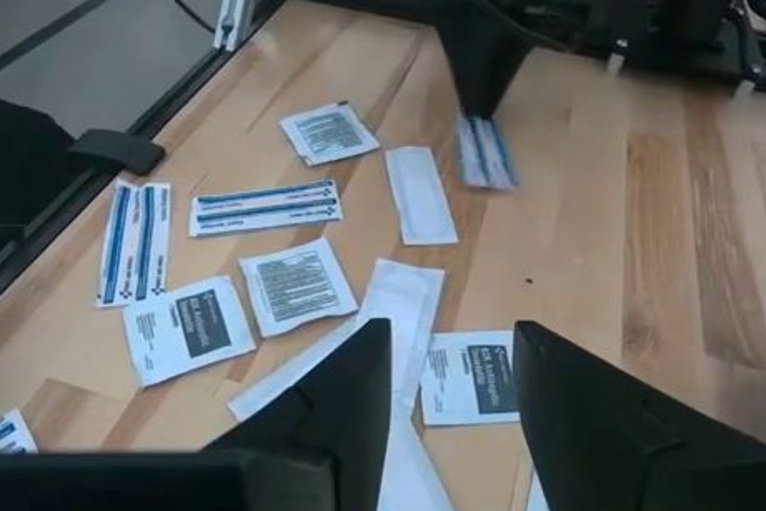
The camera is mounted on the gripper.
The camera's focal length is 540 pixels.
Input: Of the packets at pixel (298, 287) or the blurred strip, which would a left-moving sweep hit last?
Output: the packets
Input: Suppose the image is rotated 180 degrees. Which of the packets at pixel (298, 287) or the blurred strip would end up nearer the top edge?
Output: the packets
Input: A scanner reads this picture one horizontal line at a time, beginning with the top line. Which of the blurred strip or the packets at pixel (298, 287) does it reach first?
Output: the blurred strip
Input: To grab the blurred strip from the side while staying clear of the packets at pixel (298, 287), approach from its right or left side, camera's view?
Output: right
